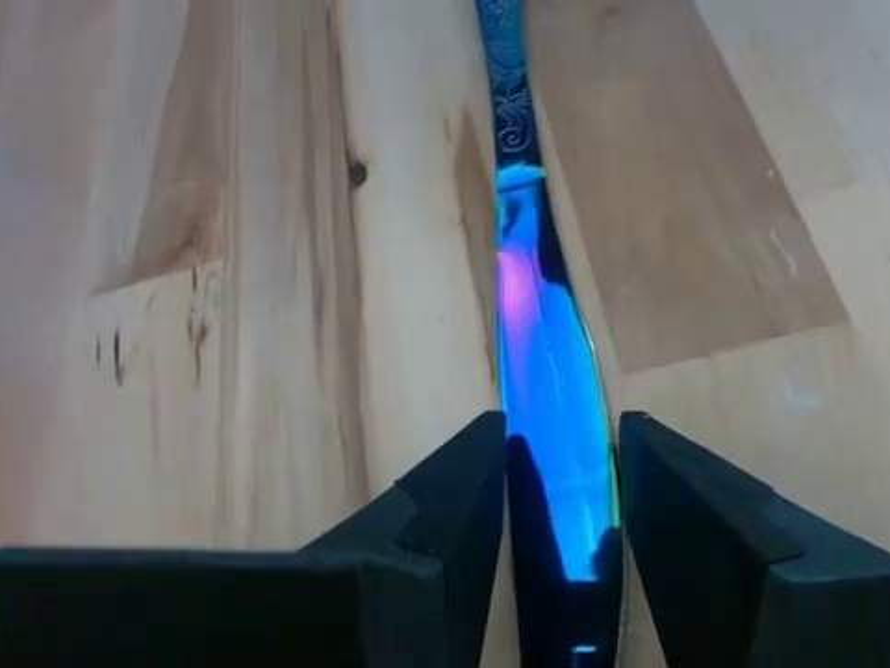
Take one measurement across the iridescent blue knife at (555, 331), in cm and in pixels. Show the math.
Actual size ~ 1.5 cm
Opposite edges: (500, 336), (587, 329)
Apparent size = sqrt((587 - 500)**2 + (336 - 329)**2) = 87 px
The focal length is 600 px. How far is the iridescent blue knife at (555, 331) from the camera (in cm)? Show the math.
Depth = focal length * actual size / apparent size = 600 * 1.5 / 87 = 10.3 cm
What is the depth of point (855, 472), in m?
0.087
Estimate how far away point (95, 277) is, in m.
0.142
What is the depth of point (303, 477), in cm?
11.0
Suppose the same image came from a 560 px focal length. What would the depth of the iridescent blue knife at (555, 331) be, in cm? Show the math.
Depth = focal length * actual size / apparent size = 560 * 1.5 / 87 = 9.7 cm
